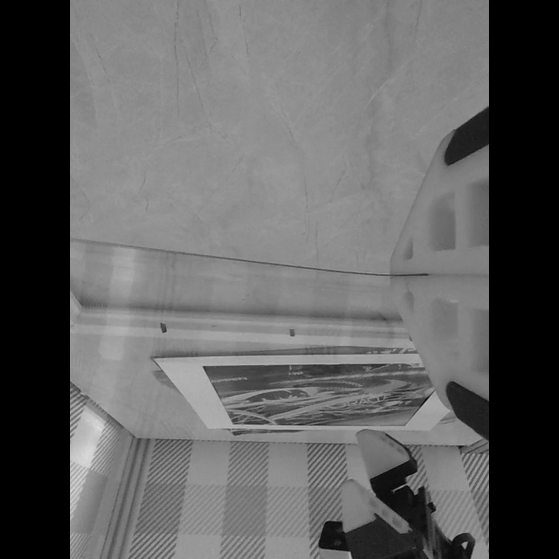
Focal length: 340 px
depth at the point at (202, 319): 0.31 m
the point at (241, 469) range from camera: 0.75 m
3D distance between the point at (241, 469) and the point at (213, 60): 0.79 m
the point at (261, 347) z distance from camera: 0.39 m
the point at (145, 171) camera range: 0.21 m
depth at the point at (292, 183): 0.21 m
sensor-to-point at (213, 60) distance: 0.16 m
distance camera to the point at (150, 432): 0.68 m
